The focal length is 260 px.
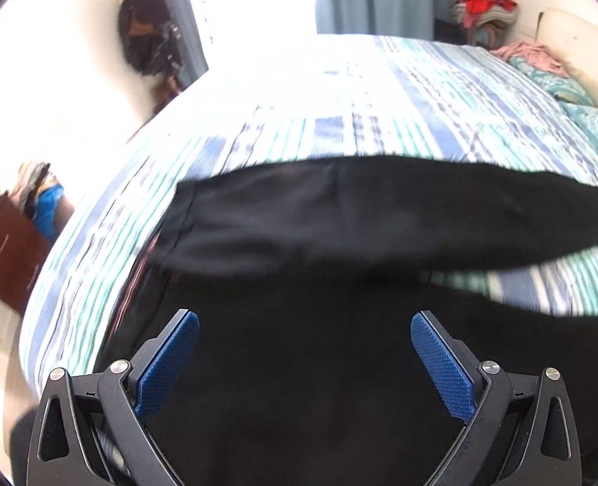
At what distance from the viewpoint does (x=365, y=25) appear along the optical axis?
5.003ft

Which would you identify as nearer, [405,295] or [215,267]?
[405,295]

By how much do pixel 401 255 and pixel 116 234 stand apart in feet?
1.246

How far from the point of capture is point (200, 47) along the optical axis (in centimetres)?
179.6

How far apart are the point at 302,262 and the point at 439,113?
47.0 centimetres

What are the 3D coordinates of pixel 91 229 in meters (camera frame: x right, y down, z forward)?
(-0.362, -0.021, 0.338)

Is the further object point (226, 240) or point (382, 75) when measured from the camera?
point (382, 75)

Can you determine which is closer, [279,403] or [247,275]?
[279,403]

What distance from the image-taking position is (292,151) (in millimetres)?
374

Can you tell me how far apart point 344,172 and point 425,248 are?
153 millimetres

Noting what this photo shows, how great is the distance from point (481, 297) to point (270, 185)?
26.2 centimetres

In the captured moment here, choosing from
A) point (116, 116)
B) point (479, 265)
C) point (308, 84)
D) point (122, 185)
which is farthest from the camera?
point (116, 116)

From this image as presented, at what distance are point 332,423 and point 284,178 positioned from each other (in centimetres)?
27.1

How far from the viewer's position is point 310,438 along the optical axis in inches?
5.26

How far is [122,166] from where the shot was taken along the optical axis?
0.454 meters

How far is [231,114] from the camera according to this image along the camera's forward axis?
0.501m

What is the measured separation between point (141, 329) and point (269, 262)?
141 mm

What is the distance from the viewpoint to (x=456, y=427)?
121 mm

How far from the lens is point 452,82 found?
57.3 centimetres

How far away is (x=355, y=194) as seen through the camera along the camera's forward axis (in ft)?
0.924

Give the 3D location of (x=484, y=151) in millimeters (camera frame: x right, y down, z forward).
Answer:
(323, -158, 340)

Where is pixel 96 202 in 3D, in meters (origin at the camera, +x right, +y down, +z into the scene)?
(-0.401, -0.078, 0.387)

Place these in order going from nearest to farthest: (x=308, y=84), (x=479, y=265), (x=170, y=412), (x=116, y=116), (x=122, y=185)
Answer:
(x=170, y=412) < (x=479, y=265) < (x=122, y=185) < (x=308, y=84) < (x=116, y=116)
